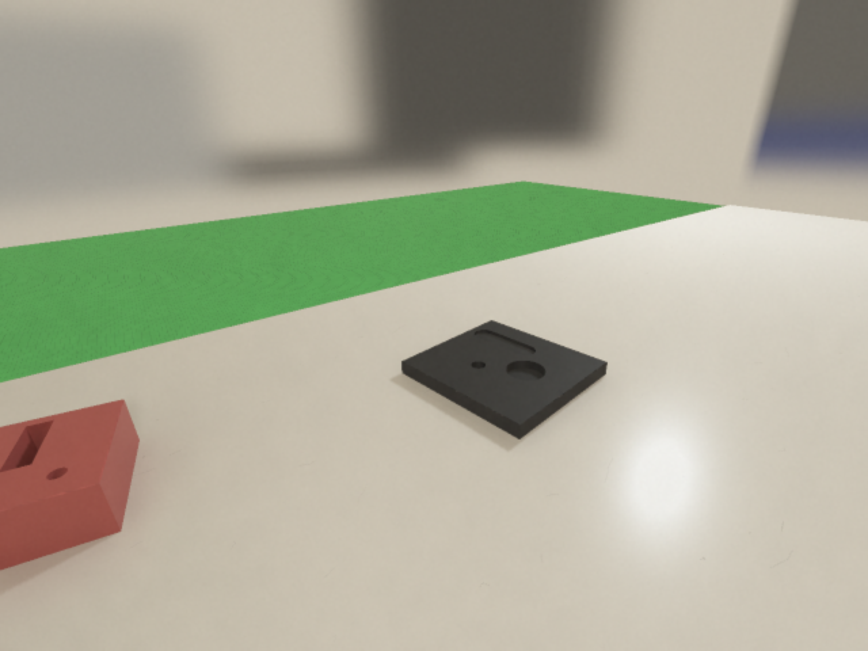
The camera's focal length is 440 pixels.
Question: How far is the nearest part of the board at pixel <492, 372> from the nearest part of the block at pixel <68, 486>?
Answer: 7 inches

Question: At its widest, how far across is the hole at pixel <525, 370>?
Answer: 1 inch

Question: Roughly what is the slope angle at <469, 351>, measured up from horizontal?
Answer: 0°

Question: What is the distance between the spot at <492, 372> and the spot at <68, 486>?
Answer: 10 inches

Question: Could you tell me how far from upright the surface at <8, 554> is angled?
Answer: 0°

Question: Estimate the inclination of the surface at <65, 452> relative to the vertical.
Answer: 90°

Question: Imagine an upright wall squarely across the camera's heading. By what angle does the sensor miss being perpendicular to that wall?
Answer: 65°

